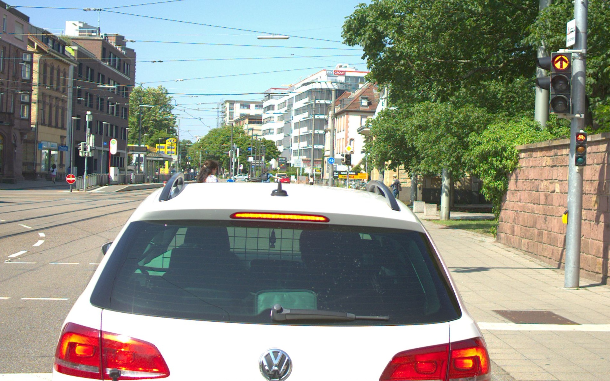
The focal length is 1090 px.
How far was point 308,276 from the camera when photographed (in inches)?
144

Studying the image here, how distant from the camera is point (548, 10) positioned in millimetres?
26160

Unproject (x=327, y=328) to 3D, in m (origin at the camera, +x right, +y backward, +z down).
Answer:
(0.08, -3.72, 0.48)

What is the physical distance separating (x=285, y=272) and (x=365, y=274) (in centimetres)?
29

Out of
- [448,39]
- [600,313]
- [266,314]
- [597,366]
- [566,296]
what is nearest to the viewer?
[266,314]

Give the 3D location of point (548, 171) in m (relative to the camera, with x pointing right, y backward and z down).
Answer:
(4.40, -19.52, -0.27)

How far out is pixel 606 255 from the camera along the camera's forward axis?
15.7 meters

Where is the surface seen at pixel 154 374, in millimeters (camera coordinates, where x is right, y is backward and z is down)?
(-508, -3736, 642)

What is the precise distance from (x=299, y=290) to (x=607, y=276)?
1261 cm

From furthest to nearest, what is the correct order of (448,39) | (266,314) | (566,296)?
1. (448,39)
2. (566,296)
3. (266,314)

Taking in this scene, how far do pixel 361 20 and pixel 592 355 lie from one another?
19.8m

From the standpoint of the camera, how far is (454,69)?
1148 inches

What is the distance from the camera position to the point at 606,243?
51.6ft

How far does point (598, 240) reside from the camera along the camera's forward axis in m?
16.1

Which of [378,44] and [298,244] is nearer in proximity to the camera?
[298,244]

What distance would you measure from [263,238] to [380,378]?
657mm

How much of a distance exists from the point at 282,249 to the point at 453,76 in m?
25.9

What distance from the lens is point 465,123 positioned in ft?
127

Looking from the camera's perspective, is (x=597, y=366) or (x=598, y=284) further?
(x=598, y=284)

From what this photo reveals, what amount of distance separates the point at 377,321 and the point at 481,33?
25.0 m

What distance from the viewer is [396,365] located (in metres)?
3.65

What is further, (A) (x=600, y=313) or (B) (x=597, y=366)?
(A) (x=600, y=313)

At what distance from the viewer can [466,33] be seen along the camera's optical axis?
26757mm
